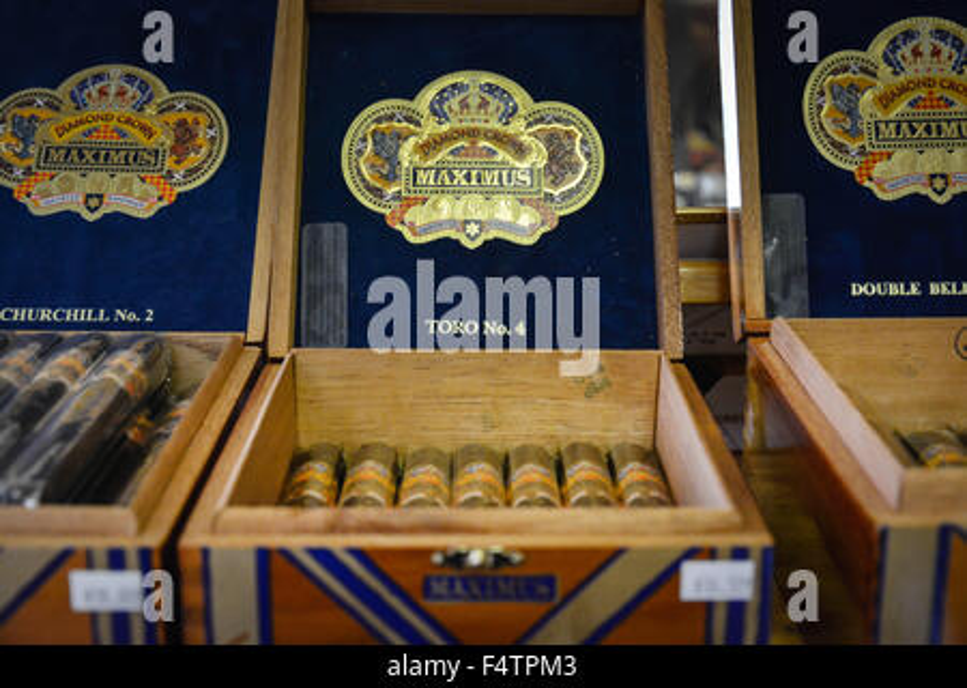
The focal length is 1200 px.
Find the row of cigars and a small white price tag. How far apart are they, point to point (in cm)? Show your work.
Row of cigars: pixel (478, 478), depth ≈ 52.9 cm
Small white price tag: pixel (718, 581), depth ≈ 43.0 cm
Difference in the image plane ≈ 9.0 cm
Depth difference = 52.9 − 43.0 = 9.9 cm
Total distance = √(difference in the image plane² + depth difference²) = √(9.0² + 9.9²) = 13.4 cm
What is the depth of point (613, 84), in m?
0.62
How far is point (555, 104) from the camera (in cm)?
61.6
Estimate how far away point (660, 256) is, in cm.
58.8
